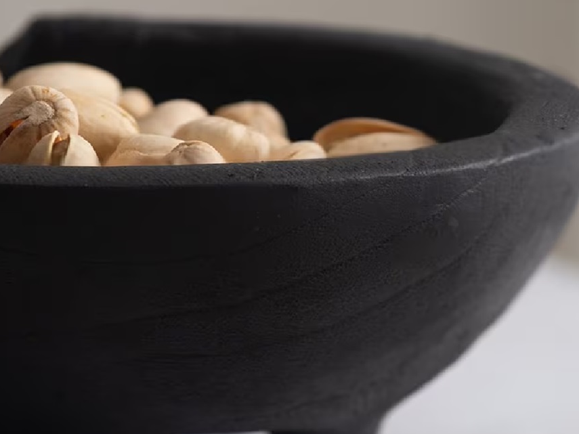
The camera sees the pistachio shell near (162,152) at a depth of 37 cm.
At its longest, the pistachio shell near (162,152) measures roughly 2 cm.
